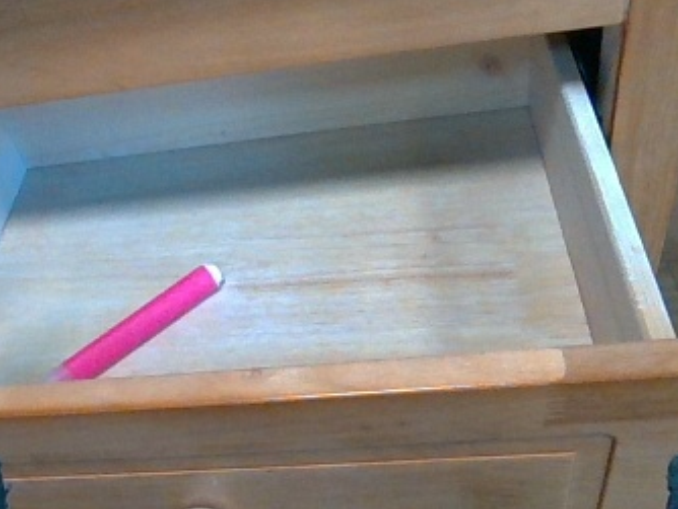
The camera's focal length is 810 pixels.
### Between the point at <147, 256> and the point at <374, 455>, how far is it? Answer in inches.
9.5

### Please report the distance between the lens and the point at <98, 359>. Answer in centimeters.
40.6

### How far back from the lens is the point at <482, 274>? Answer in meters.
0.422

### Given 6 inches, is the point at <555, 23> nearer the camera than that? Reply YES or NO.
NO.

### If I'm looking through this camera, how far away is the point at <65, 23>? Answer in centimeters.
35.6

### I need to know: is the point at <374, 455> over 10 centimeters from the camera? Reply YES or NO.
YES.

